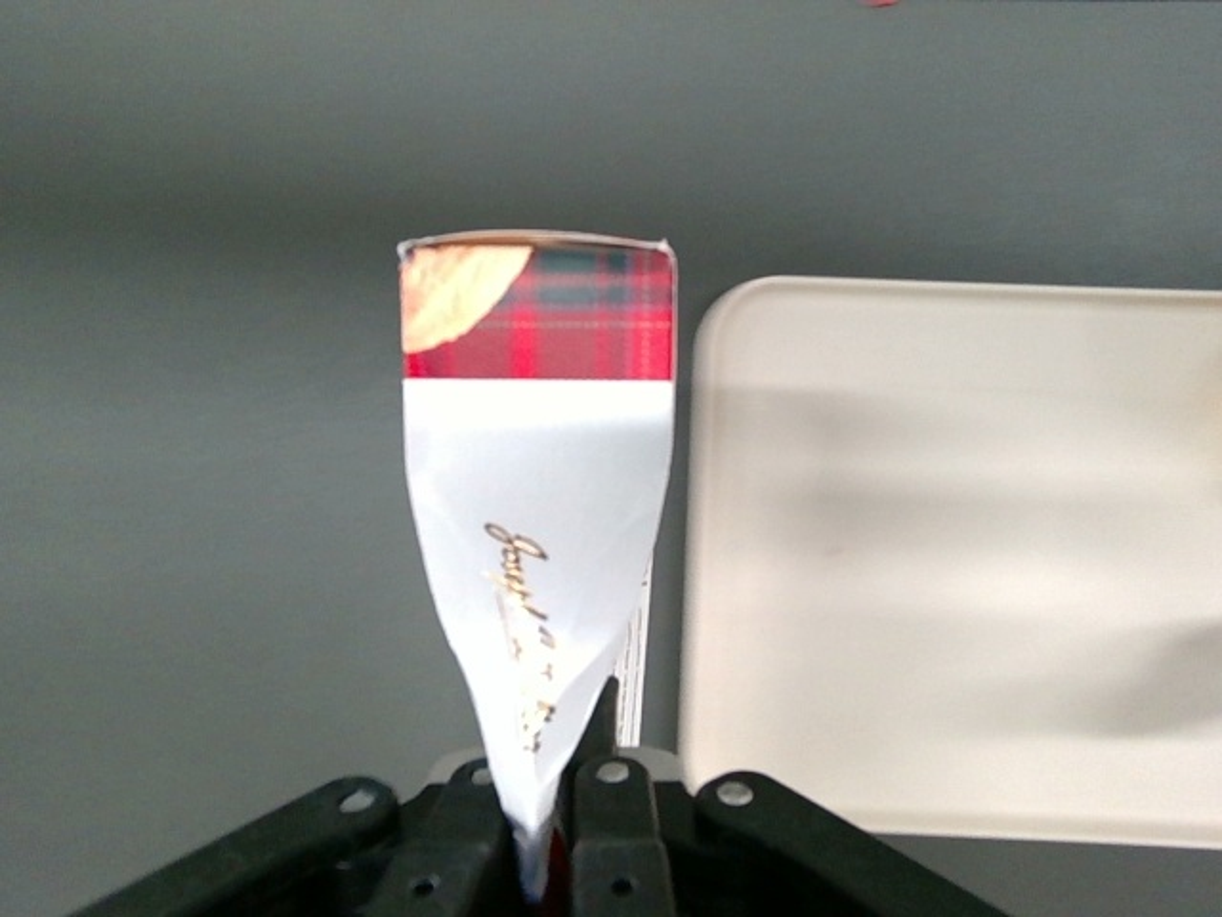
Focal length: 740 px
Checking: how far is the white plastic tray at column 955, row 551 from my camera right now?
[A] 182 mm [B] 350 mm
[B] 350 mm
